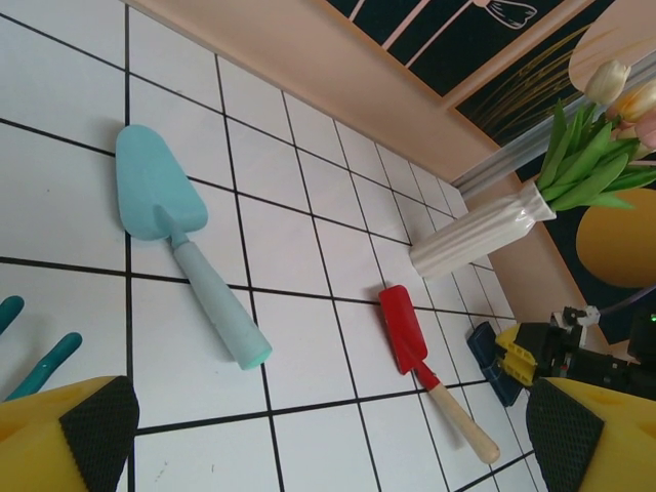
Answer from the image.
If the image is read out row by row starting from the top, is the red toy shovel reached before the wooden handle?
yes
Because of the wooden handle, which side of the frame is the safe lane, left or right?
left
